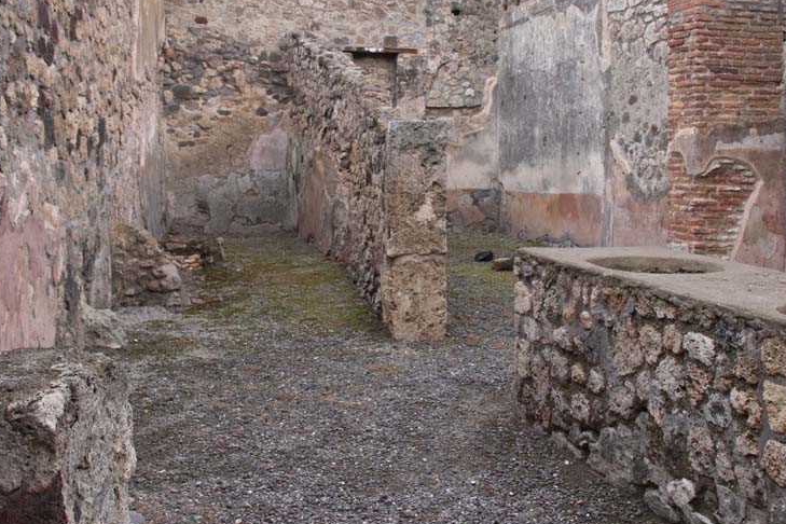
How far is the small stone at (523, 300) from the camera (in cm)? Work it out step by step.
Endpoints: (521, 281), (521, 314)
Real size ≈ 15.3 cm
Size in the image = 314 - 281 = 33 px
Focal length ≈ 870 px
Depth = focal length × real size / size in the image = 870 × 15.3 / 33 = 403.4 cm
